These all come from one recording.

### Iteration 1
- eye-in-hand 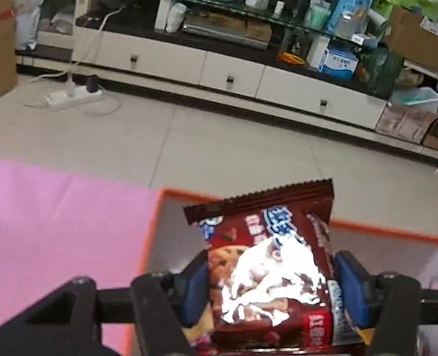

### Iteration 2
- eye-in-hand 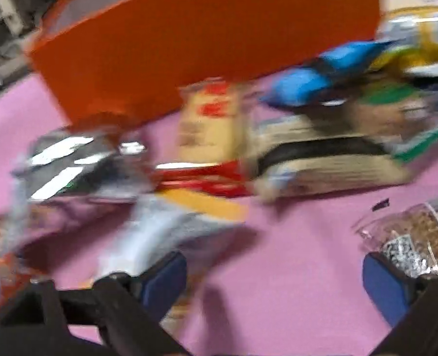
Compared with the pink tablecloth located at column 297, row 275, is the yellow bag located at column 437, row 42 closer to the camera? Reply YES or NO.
NO.

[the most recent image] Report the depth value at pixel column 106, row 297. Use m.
0.090m.

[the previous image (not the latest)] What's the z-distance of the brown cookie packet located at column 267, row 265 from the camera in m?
0.129m.

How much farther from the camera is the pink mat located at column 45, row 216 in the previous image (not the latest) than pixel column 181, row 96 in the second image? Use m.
0.085m.

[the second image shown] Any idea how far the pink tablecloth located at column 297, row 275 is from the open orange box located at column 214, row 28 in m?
0.181m.

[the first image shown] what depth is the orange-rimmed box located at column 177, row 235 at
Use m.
0.313m.

